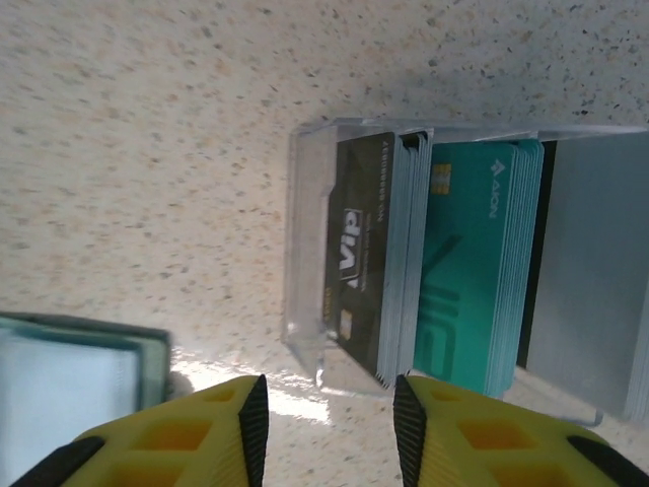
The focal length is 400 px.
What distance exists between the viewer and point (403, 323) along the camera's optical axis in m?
0.138

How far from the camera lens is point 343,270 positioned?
157mm

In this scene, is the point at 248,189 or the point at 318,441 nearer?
the point at 248,189

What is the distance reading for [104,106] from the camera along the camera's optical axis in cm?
18.0

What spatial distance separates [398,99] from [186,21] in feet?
0.331

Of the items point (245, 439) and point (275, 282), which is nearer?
point (245, 439)

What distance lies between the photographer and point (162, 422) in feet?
0.233

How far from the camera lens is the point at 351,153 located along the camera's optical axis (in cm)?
15.2

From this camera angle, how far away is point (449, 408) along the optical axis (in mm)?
73

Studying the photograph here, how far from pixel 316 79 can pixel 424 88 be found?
0.049 m

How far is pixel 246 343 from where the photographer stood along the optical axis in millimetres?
198

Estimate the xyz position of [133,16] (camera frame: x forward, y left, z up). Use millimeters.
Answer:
(174, 86, 103)

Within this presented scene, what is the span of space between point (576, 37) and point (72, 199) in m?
0.244

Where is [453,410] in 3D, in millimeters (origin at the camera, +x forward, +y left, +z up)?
(72, -23, -30)

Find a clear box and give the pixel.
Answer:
(309, 254)

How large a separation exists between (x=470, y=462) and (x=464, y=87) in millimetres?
167

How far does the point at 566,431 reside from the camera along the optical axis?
6.4 centimetres

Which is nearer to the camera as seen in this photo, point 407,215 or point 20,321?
point 407,215
